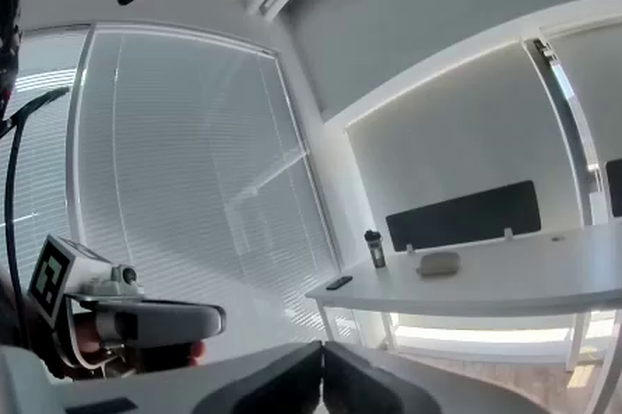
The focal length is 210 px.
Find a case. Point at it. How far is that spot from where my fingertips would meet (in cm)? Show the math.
Where the fingertips would meet: pixel (312, 334), depth: about 10.7 cm
Case: pixel (440, 262), depth: about 77.8 cm
Ahead = object depth - fingertip depth = 77.8 - 10.7 = 67.1 cm
Right of the fingertips: about 46.9 cm
Down from the fingertips: about 5.6 cm
Straight-line distance = sqrt(ahead^2 + right^2 + down^2) = sqrt(67.1^2 + 46.9^2 + 5.6^2) = 82.1 cm
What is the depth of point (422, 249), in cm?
117.3
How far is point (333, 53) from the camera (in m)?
1.315
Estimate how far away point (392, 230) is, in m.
1.284
